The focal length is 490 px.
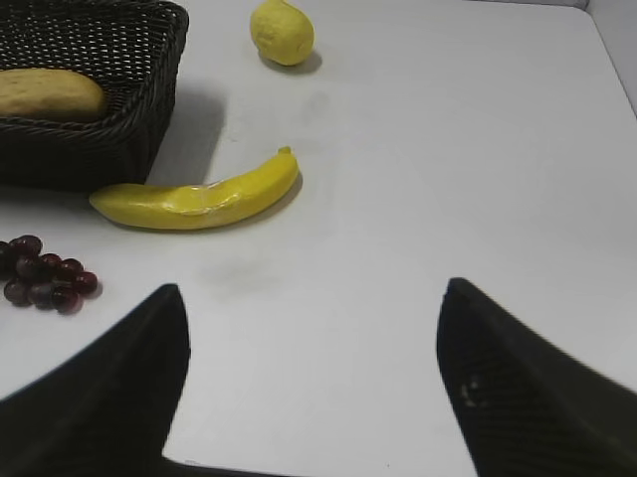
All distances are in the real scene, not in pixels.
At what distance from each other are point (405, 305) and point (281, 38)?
0.33m

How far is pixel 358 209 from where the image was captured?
43.6 cm

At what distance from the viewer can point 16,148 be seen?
0.40m

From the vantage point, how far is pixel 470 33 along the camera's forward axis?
61.9cm

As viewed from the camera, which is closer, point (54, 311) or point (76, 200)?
point (54, 311)

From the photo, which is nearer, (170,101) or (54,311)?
(54,311)

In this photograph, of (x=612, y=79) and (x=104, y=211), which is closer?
(x=104, y=211)

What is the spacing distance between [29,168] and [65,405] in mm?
417

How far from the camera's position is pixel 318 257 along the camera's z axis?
0.41 meters

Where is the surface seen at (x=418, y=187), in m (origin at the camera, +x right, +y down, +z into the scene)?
(0.090, -0.031, 0.451)

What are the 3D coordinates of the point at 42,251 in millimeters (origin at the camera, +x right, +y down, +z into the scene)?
(-236, 27, 418)

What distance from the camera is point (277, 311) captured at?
377mm

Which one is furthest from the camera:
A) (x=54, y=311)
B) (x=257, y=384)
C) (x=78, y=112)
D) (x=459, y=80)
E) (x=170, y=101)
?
(x=459, y=80)

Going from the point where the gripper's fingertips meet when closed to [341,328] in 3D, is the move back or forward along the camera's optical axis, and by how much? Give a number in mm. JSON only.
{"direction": "forward", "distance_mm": 245}

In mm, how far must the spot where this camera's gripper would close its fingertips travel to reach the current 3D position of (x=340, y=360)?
242

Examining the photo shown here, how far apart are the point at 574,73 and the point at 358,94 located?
0.25 metres

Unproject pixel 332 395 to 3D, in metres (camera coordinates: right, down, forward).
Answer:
(0.008, 0.120, 0.337)

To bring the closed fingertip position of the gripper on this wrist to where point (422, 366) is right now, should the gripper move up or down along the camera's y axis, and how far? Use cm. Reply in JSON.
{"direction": "down", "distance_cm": 7.8}

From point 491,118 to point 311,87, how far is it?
0.20m

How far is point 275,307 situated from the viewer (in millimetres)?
379

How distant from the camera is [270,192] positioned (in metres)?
0.42

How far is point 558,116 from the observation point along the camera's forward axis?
50.7 cm

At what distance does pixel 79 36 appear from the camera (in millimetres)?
515

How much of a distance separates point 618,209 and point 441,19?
1.139 ft

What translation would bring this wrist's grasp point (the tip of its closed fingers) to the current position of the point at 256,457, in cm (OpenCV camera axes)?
(-4.0, 12.7, 19.4)

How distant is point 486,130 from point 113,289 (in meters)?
0.38

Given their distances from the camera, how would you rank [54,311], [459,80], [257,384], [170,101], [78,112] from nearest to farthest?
[257,384] → [54,311] → [78,112] → [170,101] → [459,80]
